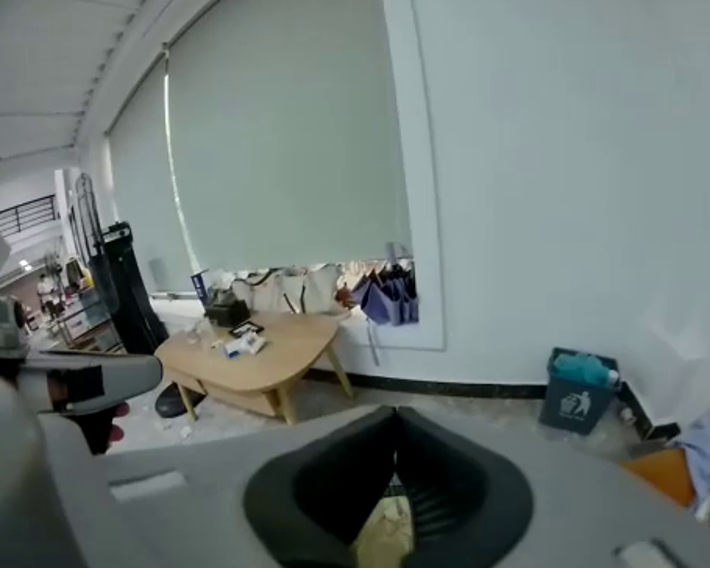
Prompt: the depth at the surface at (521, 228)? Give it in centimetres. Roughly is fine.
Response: 64

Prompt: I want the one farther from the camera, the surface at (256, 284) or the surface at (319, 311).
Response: surface at (256, 284)

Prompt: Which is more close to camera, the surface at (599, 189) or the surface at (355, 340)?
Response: surface at (599, 189)

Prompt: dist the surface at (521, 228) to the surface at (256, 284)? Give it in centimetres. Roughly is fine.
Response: 126

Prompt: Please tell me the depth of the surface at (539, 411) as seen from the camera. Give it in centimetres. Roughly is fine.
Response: 74

